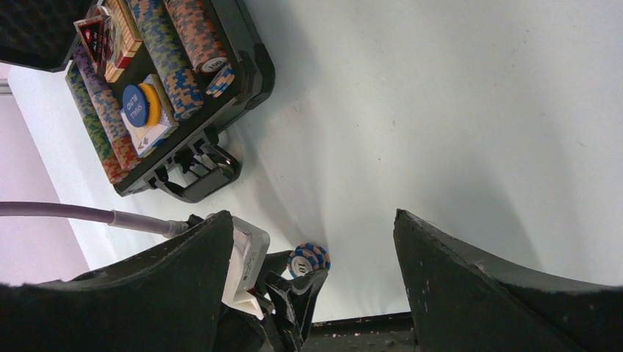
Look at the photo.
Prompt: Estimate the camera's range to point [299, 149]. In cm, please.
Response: 34 centimetres

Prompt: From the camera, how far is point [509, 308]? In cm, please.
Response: 6 centimetres

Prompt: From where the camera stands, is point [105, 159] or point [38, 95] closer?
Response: Point [105, 159]

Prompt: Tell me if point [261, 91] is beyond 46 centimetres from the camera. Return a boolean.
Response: False

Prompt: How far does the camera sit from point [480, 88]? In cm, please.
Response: 23 centimetres

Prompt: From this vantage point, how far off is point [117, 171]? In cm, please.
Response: 44 centimetres

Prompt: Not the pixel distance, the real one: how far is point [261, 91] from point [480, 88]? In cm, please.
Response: 19 centimetres

